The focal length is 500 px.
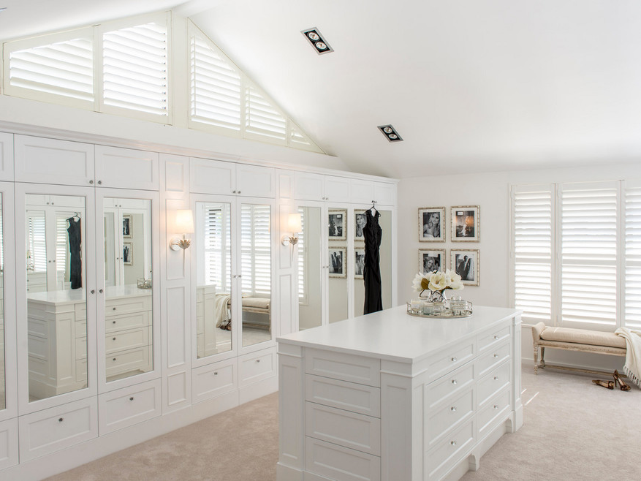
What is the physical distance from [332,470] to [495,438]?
167cm

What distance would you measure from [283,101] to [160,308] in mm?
3080

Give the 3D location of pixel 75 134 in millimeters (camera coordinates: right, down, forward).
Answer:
(-1765, -761, 3547)

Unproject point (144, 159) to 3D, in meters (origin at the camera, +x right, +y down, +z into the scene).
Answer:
(-1.44, -0.66, 4.05)

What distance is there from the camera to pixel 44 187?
11.2 feet

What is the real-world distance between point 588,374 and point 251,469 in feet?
14.1

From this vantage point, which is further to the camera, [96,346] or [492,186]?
[492,186]

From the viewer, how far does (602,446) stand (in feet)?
13.1

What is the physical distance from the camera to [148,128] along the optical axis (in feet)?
15.4

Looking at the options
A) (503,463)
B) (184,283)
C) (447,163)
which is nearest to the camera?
(503,463)

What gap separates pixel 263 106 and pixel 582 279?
4383mm

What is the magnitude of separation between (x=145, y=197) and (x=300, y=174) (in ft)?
6.58

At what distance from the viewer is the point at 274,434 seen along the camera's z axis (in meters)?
4.17

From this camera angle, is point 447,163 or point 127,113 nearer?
point 127,113

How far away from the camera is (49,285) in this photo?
11.2 ft

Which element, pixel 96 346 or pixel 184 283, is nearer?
pixel 96 346

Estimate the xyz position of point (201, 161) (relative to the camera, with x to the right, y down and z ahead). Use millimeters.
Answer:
(-1085, -721, 4515)

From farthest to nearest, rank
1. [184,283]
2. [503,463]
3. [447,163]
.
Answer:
[447,163], [184,283], [503,463]

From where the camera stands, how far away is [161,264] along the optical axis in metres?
4.21

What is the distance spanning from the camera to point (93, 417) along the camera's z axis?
12.1 ft

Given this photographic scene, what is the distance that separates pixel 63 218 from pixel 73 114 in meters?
1.10

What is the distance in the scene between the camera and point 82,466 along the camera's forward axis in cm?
359

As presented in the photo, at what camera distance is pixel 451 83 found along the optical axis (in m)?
4.90
